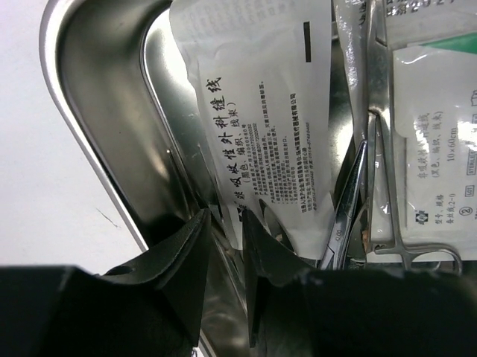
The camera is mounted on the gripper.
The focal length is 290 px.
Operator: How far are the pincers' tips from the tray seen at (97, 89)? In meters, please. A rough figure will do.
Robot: It measures 0.08 meters.
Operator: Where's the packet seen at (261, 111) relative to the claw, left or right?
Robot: Pretty sure it's right.
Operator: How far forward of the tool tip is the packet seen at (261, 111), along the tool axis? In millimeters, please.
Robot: About 13 millimeters.
